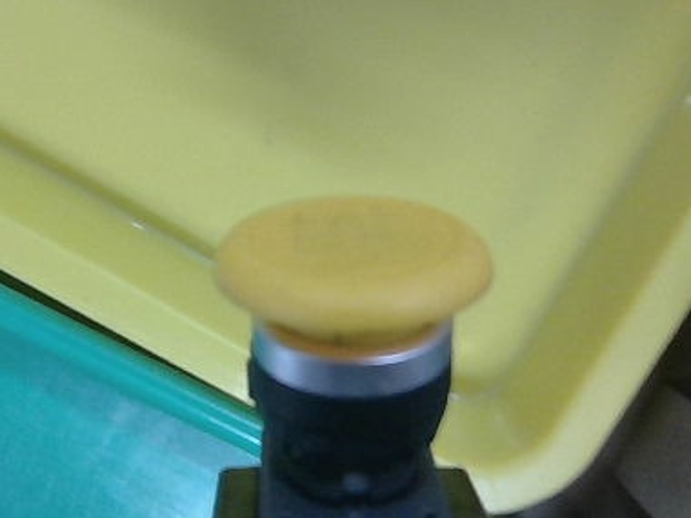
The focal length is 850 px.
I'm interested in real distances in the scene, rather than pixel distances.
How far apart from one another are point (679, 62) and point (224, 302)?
0.152 m

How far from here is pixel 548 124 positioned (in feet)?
0.845

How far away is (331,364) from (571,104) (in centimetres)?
16.7

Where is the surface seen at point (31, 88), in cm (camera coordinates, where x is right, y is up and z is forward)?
(-9.4, 5.1, 24.7)

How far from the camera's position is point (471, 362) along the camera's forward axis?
27.1 centimetres

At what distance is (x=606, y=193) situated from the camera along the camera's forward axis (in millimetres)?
262

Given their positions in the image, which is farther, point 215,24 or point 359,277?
point 215,24

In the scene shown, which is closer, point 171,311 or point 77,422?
point 171,311

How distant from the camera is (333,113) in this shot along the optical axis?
0.831ft

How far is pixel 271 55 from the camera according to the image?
249mm

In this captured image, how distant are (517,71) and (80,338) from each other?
0.150m

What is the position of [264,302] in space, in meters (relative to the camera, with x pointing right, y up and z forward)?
(-0.012, -0.006, 0.122)

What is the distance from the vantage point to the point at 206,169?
0.254 m

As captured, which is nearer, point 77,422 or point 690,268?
point 690,268

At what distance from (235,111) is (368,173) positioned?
4.4 centimetres

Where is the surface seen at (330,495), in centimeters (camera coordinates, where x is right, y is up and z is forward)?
(-0.2, -3.4, 12.5)

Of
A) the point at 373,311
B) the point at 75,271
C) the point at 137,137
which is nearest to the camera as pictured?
the point at 373,311

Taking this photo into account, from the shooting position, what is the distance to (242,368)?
0.782ft

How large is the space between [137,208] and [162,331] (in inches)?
1.71

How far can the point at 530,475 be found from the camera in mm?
248

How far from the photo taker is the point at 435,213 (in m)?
0.144

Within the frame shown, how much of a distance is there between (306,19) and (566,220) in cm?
10.0

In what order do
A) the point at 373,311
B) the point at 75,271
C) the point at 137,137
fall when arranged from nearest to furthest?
the point at 373,311, the point at 75,271, the point at 137,137
